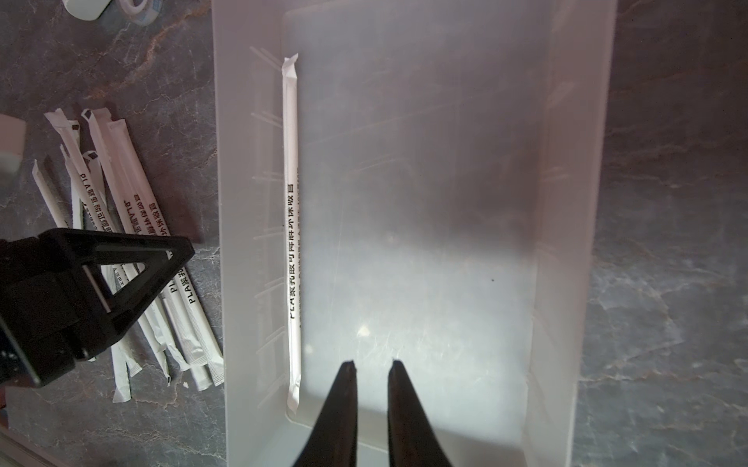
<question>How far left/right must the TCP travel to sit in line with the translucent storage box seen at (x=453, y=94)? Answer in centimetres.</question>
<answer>4.8 cm to the right</answer>
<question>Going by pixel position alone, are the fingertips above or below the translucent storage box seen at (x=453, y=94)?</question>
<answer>below</answer>
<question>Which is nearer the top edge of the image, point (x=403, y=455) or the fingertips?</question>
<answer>the fingertips</answer>
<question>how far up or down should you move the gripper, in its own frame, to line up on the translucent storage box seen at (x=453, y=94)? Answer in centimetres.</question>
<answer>8.5 cm up</answer>
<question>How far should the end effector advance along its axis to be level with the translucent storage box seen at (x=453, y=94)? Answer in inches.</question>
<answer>4.3 in</answer>
